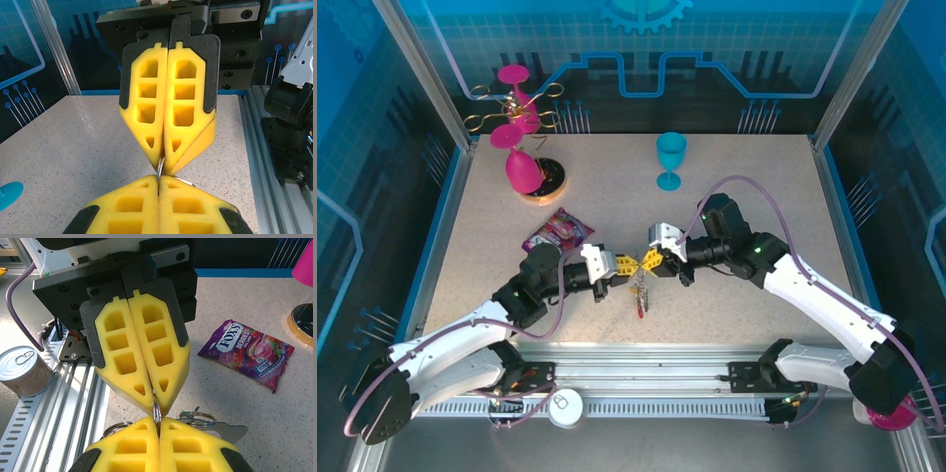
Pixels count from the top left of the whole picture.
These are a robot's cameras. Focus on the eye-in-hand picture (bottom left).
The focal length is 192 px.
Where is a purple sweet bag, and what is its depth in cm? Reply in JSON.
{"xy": [247, 353], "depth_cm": 38.8}
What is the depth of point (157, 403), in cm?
9.3
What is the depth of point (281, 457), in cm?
29.8
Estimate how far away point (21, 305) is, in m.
0.529
